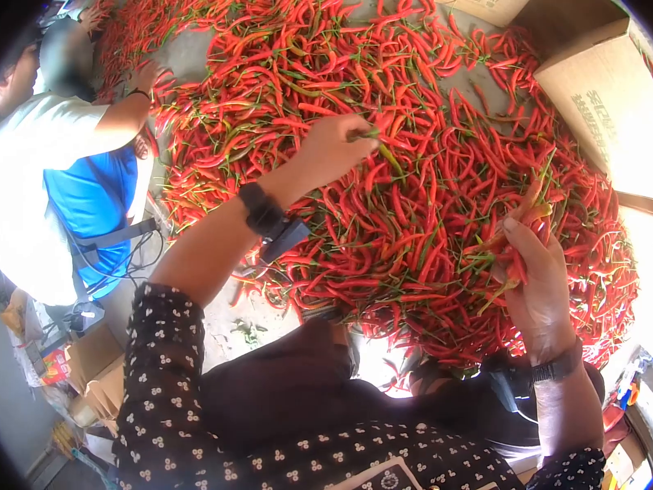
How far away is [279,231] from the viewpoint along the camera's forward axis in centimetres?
28.6

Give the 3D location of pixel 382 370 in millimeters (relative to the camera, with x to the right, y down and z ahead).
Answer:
(129, 291, 524)

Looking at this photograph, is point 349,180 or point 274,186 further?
point 349,180

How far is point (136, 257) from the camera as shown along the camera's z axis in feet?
1.681

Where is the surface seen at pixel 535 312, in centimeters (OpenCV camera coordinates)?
(17.0, 5.2, 14.6)

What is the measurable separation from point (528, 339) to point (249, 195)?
0.306 metres

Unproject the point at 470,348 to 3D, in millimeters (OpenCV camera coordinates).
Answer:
(265, 188, 377)

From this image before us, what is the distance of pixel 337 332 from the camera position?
1.454 feet

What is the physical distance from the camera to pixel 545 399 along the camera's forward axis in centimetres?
13.6

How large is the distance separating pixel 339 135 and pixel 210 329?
0.573m

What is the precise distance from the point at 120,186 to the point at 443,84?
28.15 inches

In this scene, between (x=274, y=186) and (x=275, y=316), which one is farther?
(x=275, y=316)

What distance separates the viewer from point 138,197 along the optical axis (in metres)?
0.519

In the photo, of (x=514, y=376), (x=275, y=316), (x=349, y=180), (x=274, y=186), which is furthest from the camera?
(x=275, y=316)

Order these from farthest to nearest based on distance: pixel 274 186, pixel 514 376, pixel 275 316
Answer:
pixel 275 316, pixel 274 186, pixel 514 376

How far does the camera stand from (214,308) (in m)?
0.570

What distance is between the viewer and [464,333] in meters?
0.386

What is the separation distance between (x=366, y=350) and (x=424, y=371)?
5.67 inches

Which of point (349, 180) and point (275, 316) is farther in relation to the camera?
point (275, 316)

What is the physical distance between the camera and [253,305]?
541 millimetres

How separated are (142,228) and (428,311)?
61.9 cm

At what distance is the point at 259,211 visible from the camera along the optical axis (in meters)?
0.250

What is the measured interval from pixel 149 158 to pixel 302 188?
1.681ft
